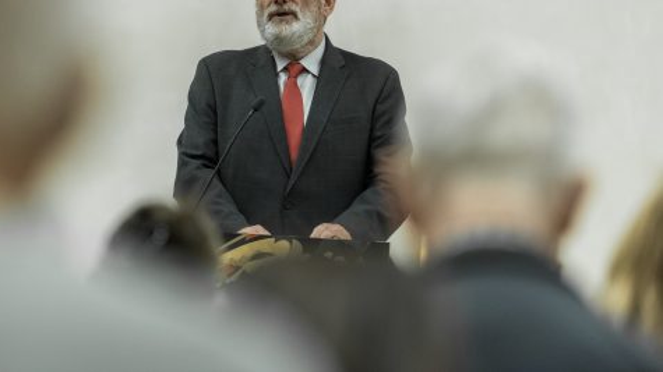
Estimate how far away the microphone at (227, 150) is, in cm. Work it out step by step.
Opposite edges: (261, 98), (196, 201)
True size across the line of sight ≈ 38.4 cm
Size in the image = √((261 − 196)² + (201 − 98)²) = 122 px
Focal length ≈ 2790 px
Distance = focal length × true size / size in the image = 2790 × 38.4 / 122 = 878.2 cm
